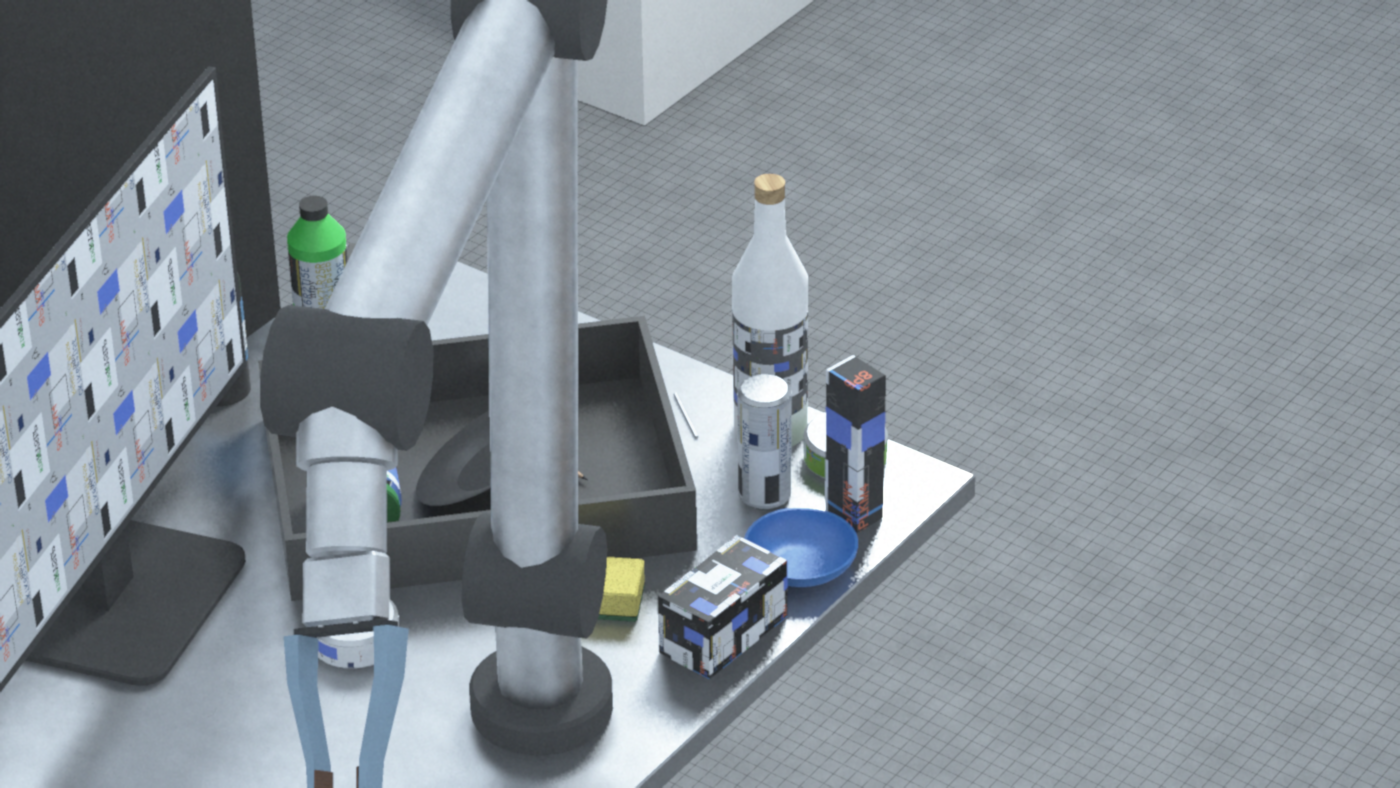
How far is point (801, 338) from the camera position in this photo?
381.2 centimetres

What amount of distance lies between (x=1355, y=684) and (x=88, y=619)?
1613mm

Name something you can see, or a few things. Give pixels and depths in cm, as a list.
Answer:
- box (855, 442): 370.0 cm
- can (764, 441): 374.2 cm

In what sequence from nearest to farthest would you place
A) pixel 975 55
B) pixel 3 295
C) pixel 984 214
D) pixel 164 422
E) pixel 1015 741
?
pixel 164 422 < pixel 3 295 < pixel 1015 741 < pixel 984 214 < pixel 975 55

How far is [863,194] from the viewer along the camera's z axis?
5.375 metres

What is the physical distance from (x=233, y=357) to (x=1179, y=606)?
1362 millimetres

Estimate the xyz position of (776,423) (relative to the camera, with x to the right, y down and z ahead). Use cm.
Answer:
(7.5, 2.9, 373.2)

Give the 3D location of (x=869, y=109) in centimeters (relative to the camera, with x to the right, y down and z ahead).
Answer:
(24.7, -41.5, 555.6)

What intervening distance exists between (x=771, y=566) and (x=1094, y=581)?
1.142m

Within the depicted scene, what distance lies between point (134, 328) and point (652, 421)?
59.3 centimetres

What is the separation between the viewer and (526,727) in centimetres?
348.8

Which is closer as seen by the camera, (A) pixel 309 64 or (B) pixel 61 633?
(B) pixel 61 633

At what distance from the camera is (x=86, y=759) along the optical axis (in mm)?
3512

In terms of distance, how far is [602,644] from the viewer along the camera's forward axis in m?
3.634

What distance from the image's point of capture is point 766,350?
12.471 ft

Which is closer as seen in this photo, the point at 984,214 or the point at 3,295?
the point at 3,295

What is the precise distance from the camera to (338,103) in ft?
18.339

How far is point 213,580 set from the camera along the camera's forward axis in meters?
3.704
